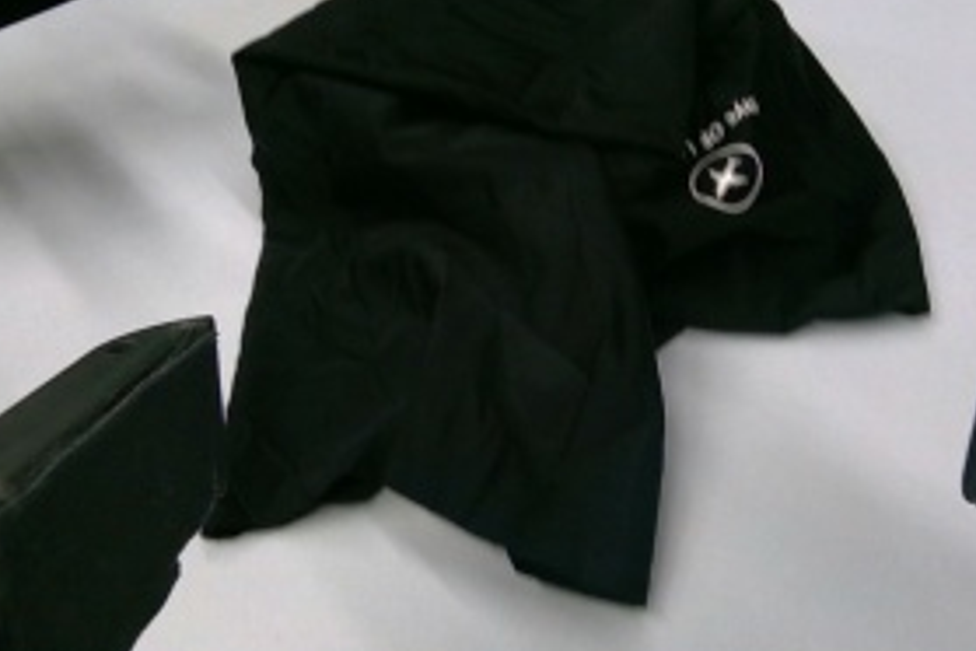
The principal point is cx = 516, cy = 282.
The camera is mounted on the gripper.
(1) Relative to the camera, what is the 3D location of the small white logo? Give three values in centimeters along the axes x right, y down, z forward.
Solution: (6.3, -3.1, 22.9)
